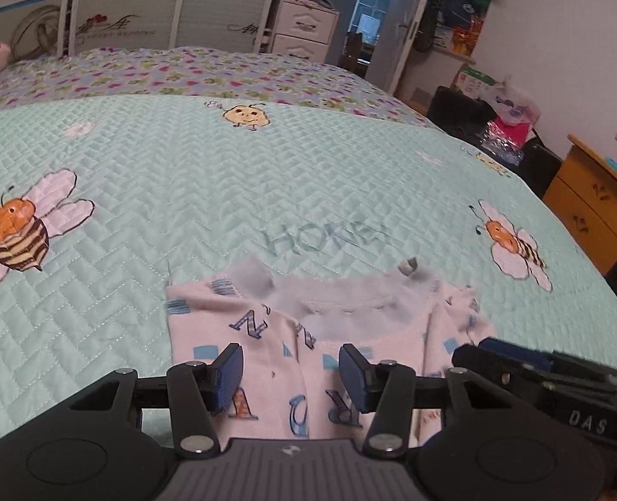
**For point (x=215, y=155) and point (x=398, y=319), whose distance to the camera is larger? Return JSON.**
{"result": "point (x=215, y=155)"}

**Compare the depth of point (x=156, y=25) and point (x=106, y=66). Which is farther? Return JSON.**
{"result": "point (x=156, y=25)"}

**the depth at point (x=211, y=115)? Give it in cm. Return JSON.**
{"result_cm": 44.9}

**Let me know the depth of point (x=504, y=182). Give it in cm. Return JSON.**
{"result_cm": 59.7}

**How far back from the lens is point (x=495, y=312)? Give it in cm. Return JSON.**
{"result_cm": 26.0}

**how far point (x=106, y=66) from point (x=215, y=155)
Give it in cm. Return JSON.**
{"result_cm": 67.4}

